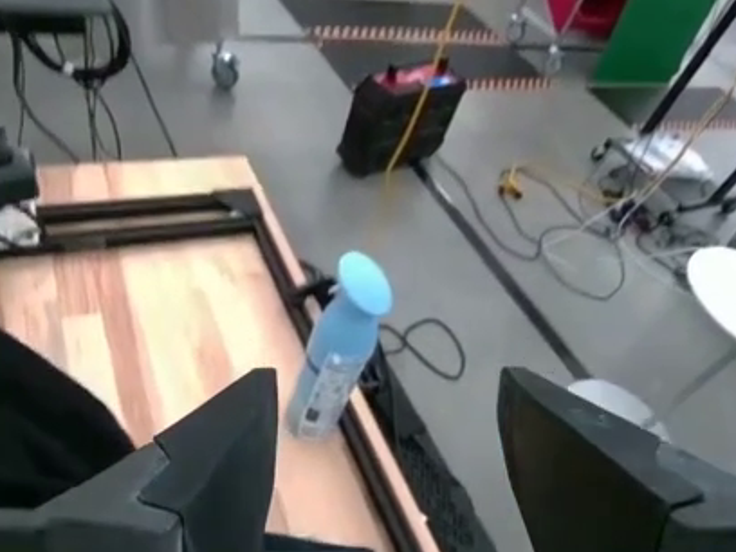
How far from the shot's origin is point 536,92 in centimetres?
383.1

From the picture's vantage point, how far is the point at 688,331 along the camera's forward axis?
258.4 centimetres

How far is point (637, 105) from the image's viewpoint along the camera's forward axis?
4174 mm

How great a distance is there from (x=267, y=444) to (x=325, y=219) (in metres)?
2.276

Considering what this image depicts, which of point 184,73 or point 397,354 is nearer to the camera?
point 397,354

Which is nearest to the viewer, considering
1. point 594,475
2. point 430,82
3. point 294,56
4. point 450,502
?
point 594,475

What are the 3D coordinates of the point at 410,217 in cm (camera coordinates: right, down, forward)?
(17.7, -25.0, 253.2)

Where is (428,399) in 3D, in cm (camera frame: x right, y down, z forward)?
(19.3, 40.2, 188.8)

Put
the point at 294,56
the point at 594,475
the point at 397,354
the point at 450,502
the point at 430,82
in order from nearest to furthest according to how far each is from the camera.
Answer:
the point at 594,475, the point at 450,502, the point at 397,354, the point at 430,82, the point at 294,56

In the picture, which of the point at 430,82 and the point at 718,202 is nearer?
the point at 430,82

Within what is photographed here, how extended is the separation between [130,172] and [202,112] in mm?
1869

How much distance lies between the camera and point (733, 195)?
338.7 cm

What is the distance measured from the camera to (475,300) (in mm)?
2294

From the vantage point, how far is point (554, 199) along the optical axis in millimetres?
3008

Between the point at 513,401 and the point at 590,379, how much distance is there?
2.260 meters

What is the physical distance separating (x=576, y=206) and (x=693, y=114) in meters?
1.639

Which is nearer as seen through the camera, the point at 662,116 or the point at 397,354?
the point at 397,354

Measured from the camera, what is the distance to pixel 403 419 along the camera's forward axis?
1036 mm

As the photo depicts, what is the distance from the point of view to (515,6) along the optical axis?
15.619 feet

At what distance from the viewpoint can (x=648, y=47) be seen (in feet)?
13.211

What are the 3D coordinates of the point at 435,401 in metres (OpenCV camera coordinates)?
(0.216, 0.408, 1.892)

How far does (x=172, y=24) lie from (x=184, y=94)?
0.344m

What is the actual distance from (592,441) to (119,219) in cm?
80.7
